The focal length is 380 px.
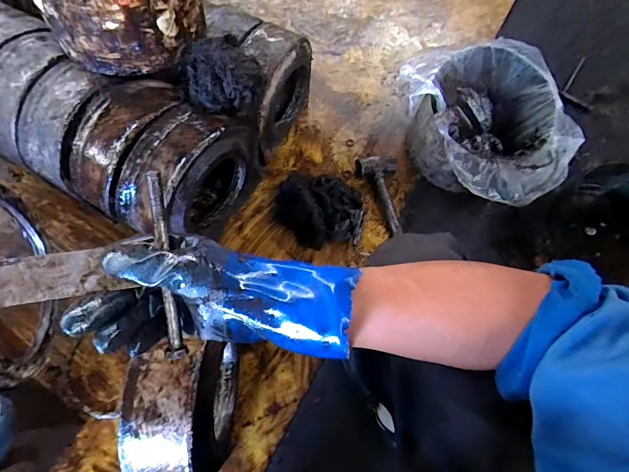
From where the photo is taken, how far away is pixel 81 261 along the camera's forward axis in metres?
0.30

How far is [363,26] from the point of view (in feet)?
3.81

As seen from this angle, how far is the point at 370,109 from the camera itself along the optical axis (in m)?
1.05

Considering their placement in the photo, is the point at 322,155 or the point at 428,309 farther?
the point at 322,155

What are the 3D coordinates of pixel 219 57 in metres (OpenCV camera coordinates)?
(-0.165, -0.311, 0.667)

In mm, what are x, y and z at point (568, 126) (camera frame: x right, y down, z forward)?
(596, -256, 900)

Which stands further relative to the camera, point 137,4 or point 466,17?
point 466,17

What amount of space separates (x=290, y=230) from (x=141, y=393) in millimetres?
495

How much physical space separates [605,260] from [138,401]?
1033 millimetres

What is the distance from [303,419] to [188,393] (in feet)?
1.15

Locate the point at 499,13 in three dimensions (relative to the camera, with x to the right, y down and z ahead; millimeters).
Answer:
(566, -680, 1175)

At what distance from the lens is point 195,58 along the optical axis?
69.5 cm

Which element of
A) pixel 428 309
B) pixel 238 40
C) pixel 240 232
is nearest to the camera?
pixel 428 309

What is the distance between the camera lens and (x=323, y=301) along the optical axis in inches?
11.29

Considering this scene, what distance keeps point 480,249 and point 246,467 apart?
0.72 metres

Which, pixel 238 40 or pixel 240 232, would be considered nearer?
pixel 238 40

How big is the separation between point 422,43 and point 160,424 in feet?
3.77

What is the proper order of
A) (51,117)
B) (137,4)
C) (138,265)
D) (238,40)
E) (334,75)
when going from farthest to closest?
(334,75)
(238,40)
(51,117)
(137,4)
(138,265)

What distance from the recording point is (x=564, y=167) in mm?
838

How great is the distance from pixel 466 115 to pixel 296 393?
80.6 centimetres

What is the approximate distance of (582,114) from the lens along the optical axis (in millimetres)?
1176

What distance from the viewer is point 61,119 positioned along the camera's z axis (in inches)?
26.45

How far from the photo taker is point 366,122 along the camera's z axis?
1025mm
